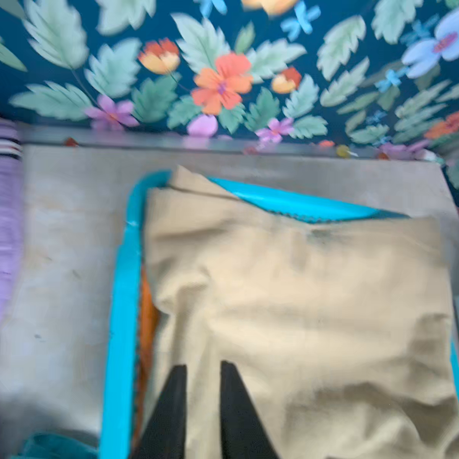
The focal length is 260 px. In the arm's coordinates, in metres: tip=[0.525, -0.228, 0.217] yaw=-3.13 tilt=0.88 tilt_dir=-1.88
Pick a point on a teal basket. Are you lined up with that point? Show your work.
Teal basket: pixel (312, 209)
Spot straight below the gripper: (165, 354)
Error right in the image ≈ 0.142 m
Error up in the image ≈ 0.120 m
Image right, in the arm's axes = (cos(yaw), sin(yaw)) = (cos(-3.13), sin(-3.13)) = (-1.000, -0.012)
Image up, in the arm's axes = (-sin(yaw), cos(yaw)) = (0.012, -1.000)
Move = error right · image right + error up · image up = 0.142 · (-1.000, -0.012) + 0.120 · (0.012, -1.000) = (-0.141, -0.122) m
New position = tip + move = (0.525, -0.228) + (-0.141, -0.122) = (0.384, -0.350) m
Distance to move = √((-0.141)² + (-0.122)²) = 0.186 m
Lined up (within 0.02 m)? 0.186 ≥ 0.02, so no
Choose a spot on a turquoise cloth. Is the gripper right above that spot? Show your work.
Turquoise cloth: pixel (44, 445)
Spot straight below the gripper: (165, 354)
Error right in the image ≈ -0.075 m
Error up in the image ≈ -0.066 m
Image right, in the arm's axes = (cos(yaw), sin(yaw)) = (cos(-3.13), sin(-3.13)) = (-1.000, -0.012)
Image up, in the arm's axes = (-sin(yaw), cos(yaw)) = (0.012, -1.000)
Move = error right · image right + error up · image up = -0.075 · (-1.000, -0.012) + (-0.066) · (0.012, -1.000) = (0.074, 0.067) m
New position = tip + move = (0.525, -0.228) + (0.074, 0.067) = (0.599, -0.161) m
Distance to move = √(0.074² + 0.067²) = 0.100 m
Lined up (within 0.02 m)? 0.100 ≥ 0.02, so no
